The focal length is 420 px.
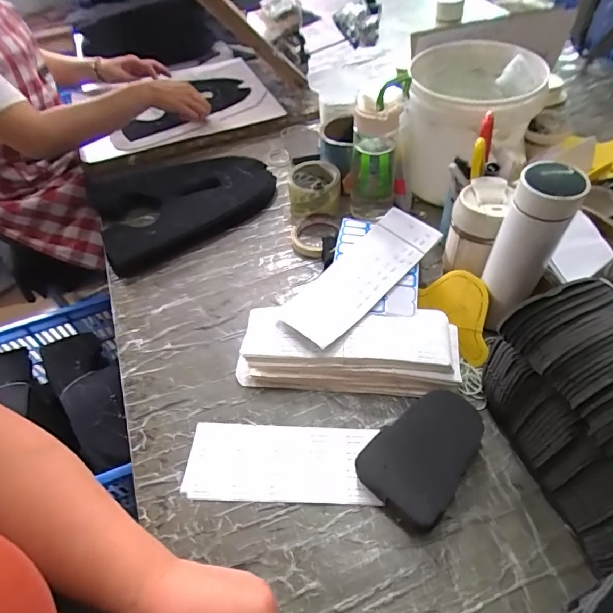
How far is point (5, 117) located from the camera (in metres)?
0.715

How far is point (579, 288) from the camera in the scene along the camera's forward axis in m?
0.384

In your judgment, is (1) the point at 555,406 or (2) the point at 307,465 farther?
(2) the point at 307,465

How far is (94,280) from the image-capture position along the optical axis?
1.113 metres

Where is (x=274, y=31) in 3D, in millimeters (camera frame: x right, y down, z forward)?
(-68, -588, 906)

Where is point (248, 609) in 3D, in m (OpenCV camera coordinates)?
(-0.039, 0.200, 0.277)

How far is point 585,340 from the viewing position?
1.165 ft

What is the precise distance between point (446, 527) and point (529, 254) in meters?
0.310

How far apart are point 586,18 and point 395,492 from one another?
1000 mm

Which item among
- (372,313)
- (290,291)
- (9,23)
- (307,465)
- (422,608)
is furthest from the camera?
(9,23)

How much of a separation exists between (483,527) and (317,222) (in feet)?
1.690

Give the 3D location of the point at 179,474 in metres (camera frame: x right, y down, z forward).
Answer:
(-0.146, 0.193, 0.484)

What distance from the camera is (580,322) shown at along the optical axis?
367mm

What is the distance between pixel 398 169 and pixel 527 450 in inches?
17.97

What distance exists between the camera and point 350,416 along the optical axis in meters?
0.518

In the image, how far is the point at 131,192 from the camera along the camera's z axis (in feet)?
2.661

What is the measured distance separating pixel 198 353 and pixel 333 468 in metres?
0.245

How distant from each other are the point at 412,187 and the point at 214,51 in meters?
0.833

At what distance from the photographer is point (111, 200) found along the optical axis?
2.666 feet

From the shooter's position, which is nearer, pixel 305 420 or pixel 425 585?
pixel 425 585

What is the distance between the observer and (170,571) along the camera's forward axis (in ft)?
0.964

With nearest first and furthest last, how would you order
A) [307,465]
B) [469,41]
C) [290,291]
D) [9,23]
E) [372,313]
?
[307,465] < [372,313] < [290,291] < [469,41] < [9,23]
